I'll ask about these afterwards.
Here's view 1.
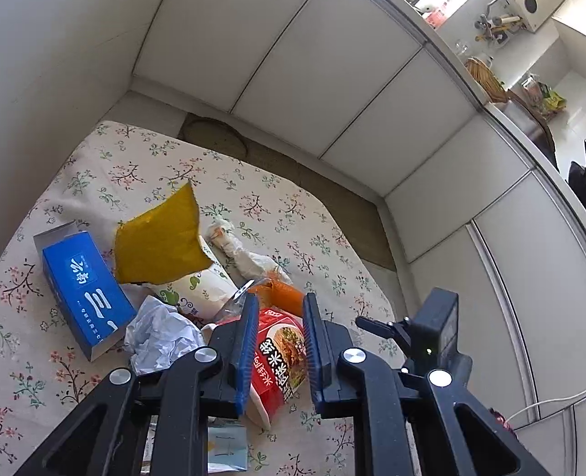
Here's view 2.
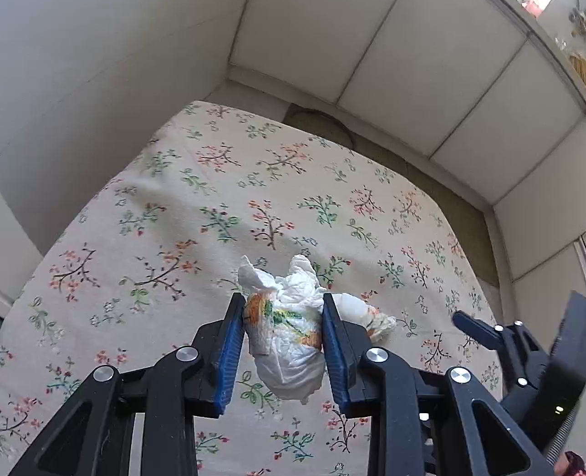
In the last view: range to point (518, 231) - 32.1 inches
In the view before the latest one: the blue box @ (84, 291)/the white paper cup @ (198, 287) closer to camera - the blue box
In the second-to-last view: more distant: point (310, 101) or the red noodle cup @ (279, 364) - point (310, 101)
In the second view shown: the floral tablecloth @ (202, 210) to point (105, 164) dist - 13.1 inches
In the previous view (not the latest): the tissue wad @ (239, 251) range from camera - 13.3 inches
